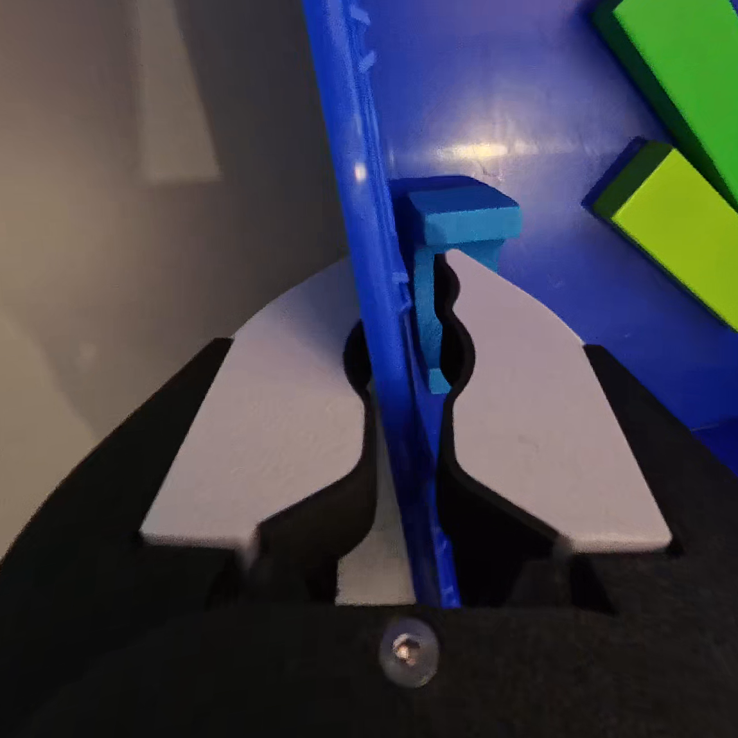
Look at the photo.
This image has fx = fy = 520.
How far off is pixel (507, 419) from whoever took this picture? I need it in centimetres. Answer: Around 8.0 centimetres
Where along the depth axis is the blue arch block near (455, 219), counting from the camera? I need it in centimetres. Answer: Around 12.9 centimetres
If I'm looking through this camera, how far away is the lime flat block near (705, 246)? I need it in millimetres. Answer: Around 174 millimetres
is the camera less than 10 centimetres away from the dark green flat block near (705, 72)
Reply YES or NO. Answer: NO
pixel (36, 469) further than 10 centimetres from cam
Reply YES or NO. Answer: YES
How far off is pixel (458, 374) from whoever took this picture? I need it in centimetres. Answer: Around 10.5 centimetres
